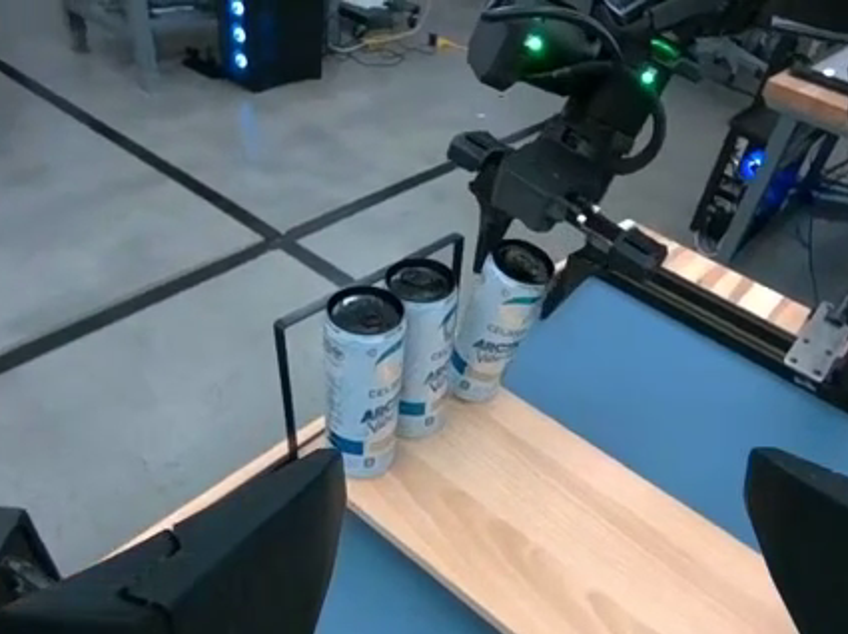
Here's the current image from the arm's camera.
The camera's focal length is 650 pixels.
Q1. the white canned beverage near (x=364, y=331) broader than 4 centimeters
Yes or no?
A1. yes

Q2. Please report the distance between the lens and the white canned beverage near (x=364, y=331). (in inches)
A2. 17.3 inches

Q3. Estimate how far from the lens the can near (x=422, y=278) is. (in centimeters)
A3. 49.7 centimeters

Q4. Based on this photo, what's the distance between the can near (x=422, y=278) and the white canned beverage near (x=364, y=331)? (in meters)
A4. 0.079 meters

